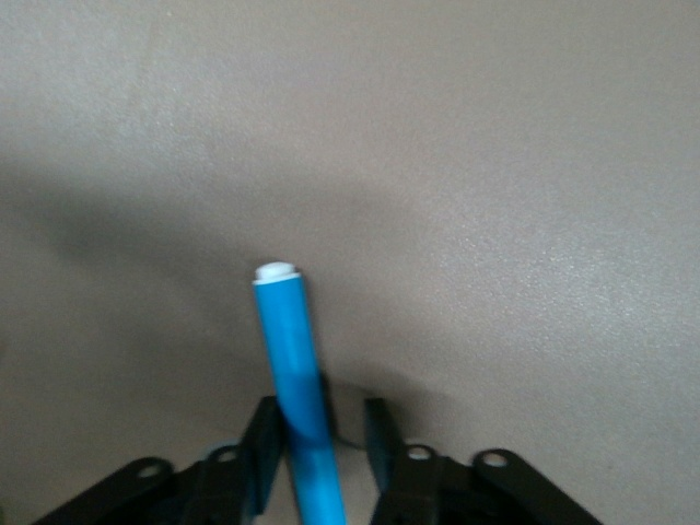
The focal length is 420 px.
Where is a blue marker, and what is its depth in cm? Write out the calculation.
Pixel: (293, 383)
Edges: (277, 400), (323, 391)
Size in the image = sqrt((323 - 277)^2 + (400 - 391)^2) = 47 px
True size: about 1.6 cm
Distance from the camera = focal length * true size / size in the image = 420 * 1.6 / 47 = 14.3 cm
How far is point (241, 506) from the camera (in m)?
0.089
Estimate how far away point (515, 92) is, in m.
0.146
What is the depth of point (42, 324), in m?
0.160
